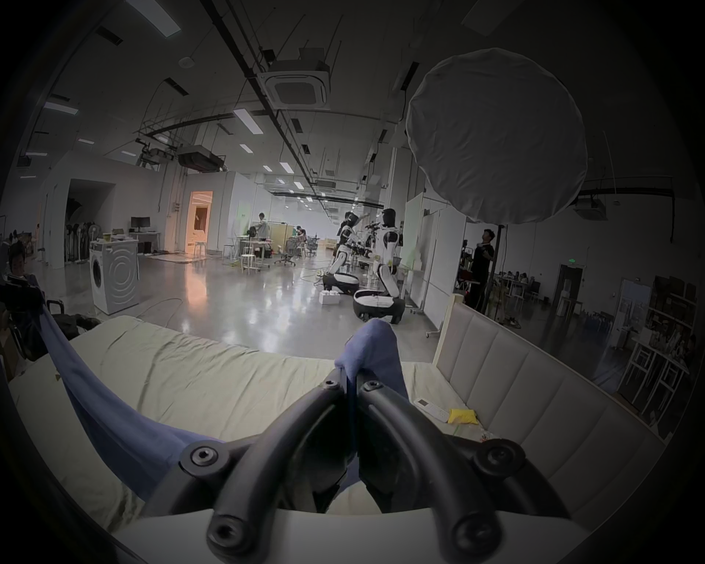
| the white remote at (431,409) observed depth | 0.66 metres |
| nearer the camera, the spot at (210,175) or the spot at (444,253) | the spot at (444,253) |
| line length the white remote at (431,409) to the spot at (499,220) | 0.91 metres |
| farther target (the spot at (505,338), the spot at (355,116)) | the spot at (355,116) |
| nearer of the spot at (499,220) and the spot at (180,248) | the spot at (499,220) |
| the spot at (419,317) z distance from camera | 3.31 metres |
